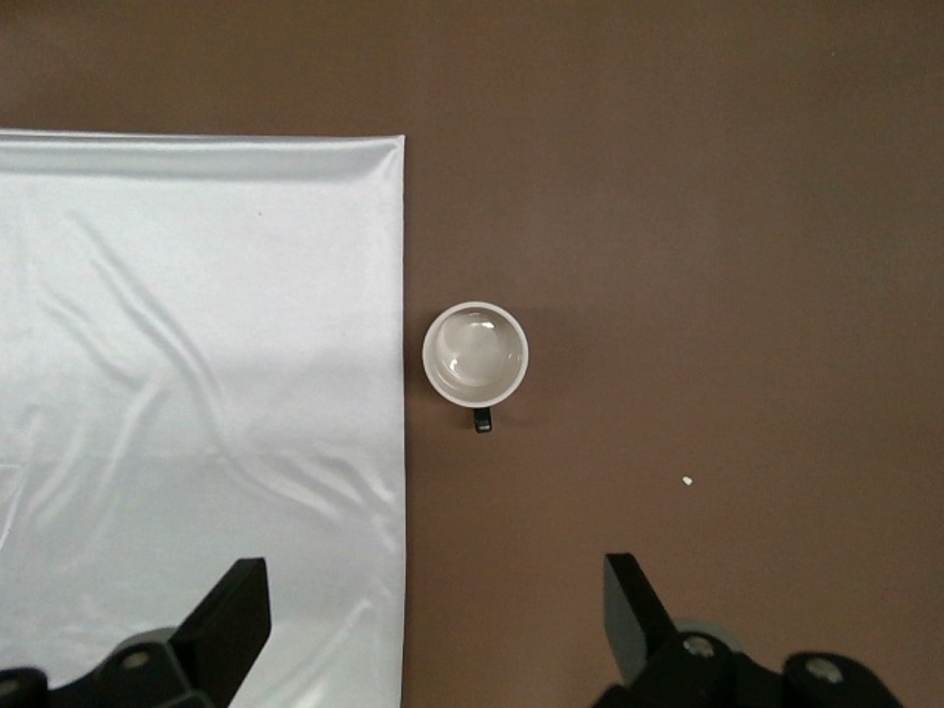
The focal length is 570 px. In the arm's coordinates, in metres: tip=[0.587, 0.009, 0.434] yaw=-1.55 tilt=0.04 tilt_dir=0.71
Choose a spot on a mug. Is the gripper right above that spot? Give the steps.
Mug: pixel (475, 356)
Spot straight below the gripper: (472, 378)
Error right in the picture: about 0.004 m
Error up in the picture: about 0.023 m
Picture right, in the arm's axes = (cos(yaw), sin(yaw)) = (cos(-1.55), sin(-1.55)) = (0.021, -1.000)
Picture up, in the arm's axes = (-sin(yaw), cos(yaw)) = (1.000, 0.021)
Move = error right * picture right + error up * picture up = 0.004 * (0.021, -1.000) + 0.023 * (1.000, 0.021) = (0.023, -0.004) m
New position = tip + move = (0.587, 0.009) + (0.023, -0.004) = (0.610, 0.005) m
Distance to move = sqrt(0.023^2 + (-0.004)^2) = 0.023 m
Lined up (within 0.02 m)? 0.023 >= 0.02, so no
